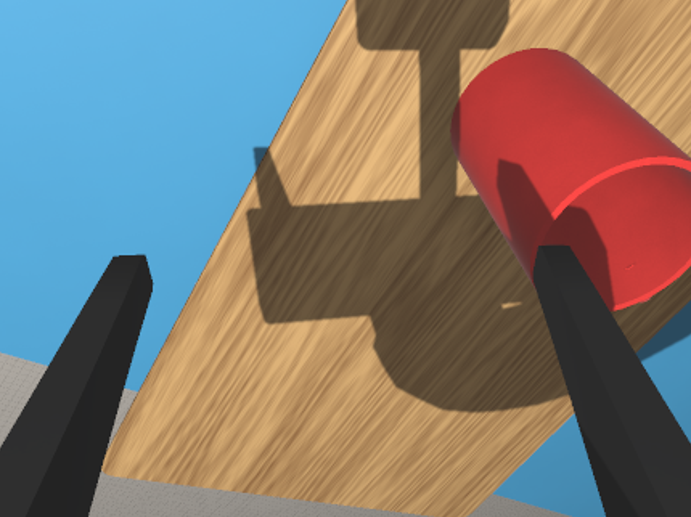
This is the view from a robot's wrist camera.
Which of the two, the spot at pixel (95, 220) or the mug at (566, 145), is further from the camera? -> The spot at pixel (95, 220)
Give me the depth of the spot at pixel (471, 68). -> Roughly 28.1 cm
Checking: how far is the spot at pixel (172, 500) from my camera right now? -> Roughly 178.1 cm
